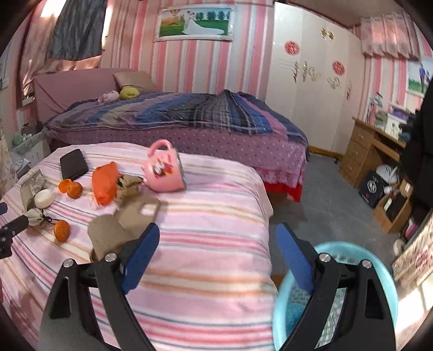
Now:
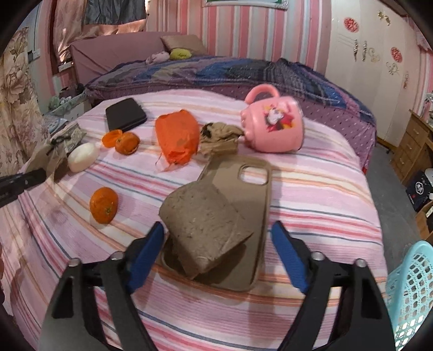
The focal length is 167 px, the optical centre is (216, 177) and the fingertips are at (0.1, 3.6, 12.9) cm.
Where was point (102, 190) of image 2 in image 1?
[60, 221]
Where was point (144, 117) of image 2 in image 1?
[86, 168]
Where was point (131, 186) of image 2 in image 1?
[77, 220]
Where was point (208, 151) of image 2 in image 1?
[120, 195]
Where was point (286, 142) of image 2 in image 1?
[171, 184]
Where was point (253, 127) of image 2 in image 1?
[147, 176]
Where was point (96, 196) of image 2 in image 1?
[57, 225]
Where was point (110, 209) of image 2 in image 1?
[65, 232]
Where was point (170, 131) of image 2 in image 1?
[100, 181]
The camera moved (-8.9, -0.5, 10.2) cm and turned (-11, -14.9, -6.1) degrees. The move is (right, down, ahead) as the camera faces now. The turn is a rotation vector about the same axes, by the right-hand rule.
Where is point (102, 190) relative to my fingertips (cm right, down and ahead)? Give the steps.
In image 1: (60, 221)
Lens distortion: too large to triangulate
Depth ≈ 14.1 cm
Right of the camera ≈ -11.6 cm
Down from the camera ≈ 1.3 cm
Offset = (right, down, depth) - fingertips = (-11.6, 1.3, 14.1) - (0.1, 3.6, 12.9) = (-11.7, -2.3, 1.2) cm
Between the fingers? no
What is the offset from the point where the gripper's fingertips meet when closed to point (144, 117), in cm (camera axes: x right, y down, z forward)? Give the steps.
In image 1: (86, 168)
Lens distortion: too large to triangulate
Depth ≈ 28.4 cm
Right of the camera ≈ -13.9 cm
Down from the camera ≈ -11.5 cm
Offset = (right, down, depth) - fingertips = (-13.9, -11.5, 28.4) - (0.1, 3.6, 12.9) = (-14.0, -15.1, 15.5) cm
Between the fingers? no
